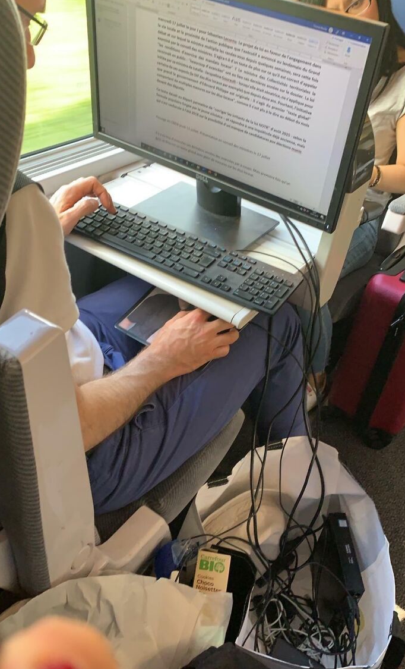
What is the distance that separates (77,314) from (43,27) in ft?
1.49

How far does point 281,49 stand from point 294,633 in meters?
1.13

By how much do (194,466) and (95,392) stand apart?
0.24m

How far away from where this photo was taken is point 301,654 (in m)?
1.07

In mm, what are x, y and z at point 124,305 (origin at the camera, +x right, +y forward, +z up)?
(-169, 1160, 63)

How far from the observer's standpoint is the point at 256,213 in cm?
121

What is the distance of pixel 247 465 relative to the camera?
1198 millimetres

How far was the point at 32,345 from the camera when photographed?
1.64 ft

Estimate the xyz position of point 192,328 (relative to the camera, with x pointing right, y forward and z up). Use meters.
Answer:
(-0.02, 1.01, 0.01)

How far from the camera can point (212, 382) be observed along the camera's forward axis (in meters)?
0.97

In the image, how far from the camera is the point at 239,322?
0.95 m

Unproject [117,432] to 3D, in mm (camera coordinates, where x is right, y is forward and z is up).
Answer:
(-140, 880, -160)

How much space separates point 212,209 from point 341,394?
0.72 metres

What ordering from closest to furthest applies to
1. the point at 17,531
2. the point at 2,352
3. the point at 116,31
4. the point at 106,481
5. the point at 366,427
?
the point at 2,352
the point at 17,531
the point at 106,481
the point at 116,31
the point at 366,427

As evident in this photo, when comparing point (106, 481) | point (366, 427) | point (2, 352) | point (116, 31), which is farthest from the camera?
point (366, 427)

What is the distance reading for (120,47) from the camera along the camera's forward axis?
3.50 ft

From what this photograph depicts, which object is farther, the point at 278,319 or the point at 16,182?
the point at 278,319

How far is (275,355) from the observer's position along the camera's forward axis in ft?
3.66

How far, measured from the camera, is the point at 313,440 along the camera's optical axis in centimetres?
129

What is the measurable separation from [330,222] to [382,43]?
300 millimetres

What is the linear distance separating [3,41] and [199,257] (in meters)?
0.72

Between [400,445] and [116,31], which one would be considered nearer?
[116,31]

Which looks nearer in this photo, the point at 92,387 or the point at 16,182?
the point at 16,182
